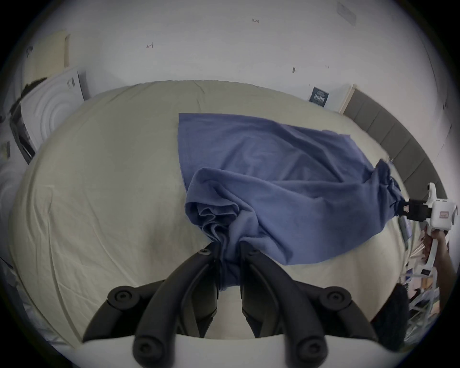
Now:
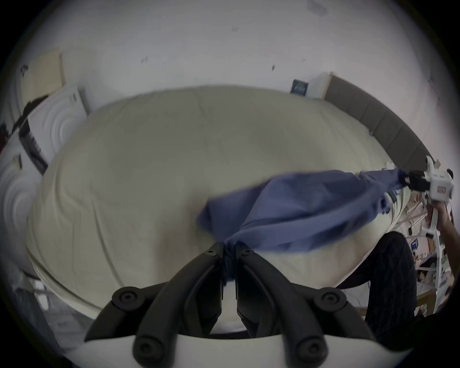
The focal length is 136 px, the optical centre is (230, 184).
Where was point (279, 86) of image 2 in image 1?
[297, 93]
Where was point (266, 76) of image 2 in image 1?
[284, 79]
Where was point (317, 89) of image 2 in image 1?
[337, 102]
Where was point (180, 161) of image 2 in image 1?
[139, 198]
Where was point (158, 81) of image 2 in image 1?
[161, 71]
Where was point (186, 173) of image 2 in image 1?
[143, 225]
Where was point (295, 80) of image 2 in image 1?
[315, 88]
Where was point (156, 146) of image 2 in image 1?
[118, 161]
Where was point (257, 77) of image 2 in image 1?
[273, 79]
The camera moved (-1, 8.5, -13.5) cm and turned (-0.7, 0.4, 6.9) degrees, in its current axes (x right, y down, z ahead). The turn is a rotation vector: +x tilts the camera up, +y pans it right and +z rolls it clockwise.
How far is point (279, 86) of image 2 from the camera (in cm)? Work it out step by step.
In image 1: (297, 93)
Lens distortion: too large to triangulate
Depth ≈ 93.9 cm
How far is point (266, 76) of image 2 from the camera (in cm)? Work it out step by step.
In image 1: (284, 79)
Lens distortion: too large to triangulate
Depth ≈ 86.0 cm
